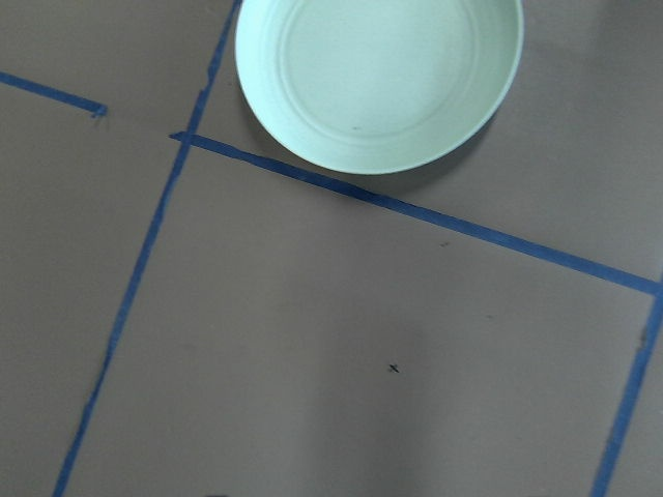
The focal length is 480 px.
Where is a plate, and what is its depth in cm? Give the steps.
Pixel: (367, 87)
Opposite edges: (241, 86), (508, 86)
Size in the image = 508 - 241 = 267 px
Actual size ≈ 21.2 cm
Distance = focal length · actual size / size in the image = 480 · 21.2 / 267 = 38.1 cm
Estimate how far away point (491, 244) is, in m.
0.378
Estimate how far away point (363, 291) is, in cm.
39.3
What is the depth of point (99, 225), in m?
0.443
